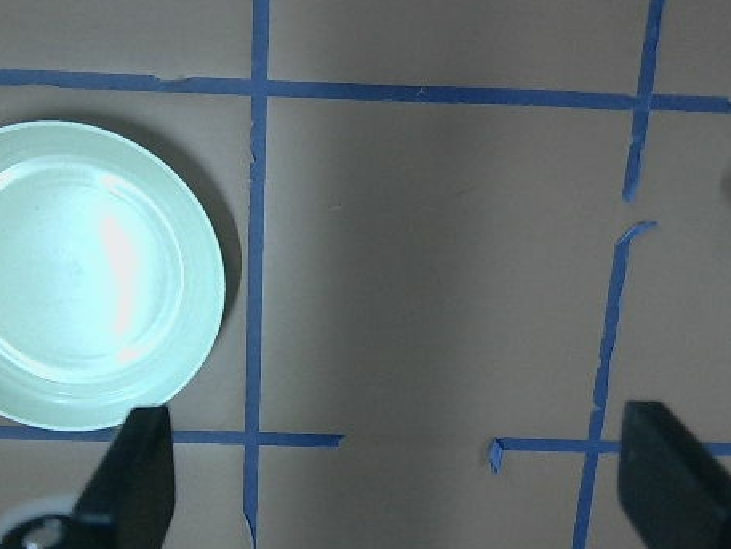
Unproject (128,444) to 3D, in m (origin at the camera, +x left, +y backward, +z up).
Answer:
(0.040, -0.126, -0.029)

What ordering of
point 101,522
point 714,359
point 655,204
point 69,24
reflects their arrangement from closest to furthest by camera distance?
point 101,522, point 69,24, point 655,204, point 714,359

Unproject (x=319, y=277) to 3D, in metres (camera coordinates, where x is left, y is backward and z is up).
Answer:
(0.030, -0.486, -0.002)

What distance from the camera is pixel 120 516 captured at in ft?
0.364

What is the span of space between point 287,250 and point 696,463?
37.5 cm

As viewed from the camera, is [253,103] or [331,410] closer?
[253,103]

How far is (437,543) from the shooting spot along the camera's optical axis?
0.551m

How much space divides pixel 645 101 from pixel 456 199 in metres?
0.131

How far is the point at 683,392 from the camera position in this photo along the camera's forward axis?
527mm

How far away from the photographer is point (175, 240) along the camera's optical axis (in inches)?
18.30

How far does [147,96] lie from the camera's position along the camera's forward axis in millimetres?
446

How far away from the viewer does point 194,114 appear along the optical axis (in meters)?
0.451

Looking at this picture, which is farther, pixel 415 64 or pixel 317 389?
pixel 317 389

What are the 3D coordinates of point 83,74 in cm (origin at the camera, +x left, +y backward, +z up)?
(16.9, -44.0, 12.0)

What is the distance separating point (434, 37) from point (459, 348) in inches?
7.95

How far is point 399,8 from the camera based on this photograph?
1.445 ft

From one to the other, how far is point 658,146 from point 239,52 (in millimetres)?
267

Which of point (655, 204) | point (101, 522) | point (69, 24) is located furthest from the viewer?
point (655, 204)

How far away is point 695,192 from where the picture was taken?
1.593 feet

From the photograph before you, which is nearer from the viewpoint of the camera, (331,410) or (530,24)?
(530,24)

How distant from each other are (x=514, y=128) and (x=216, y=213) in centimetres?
19.4

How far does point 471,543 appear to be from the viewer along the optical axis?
21.75 inches

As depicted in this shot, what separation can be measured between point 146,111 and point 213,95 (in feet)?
0.139
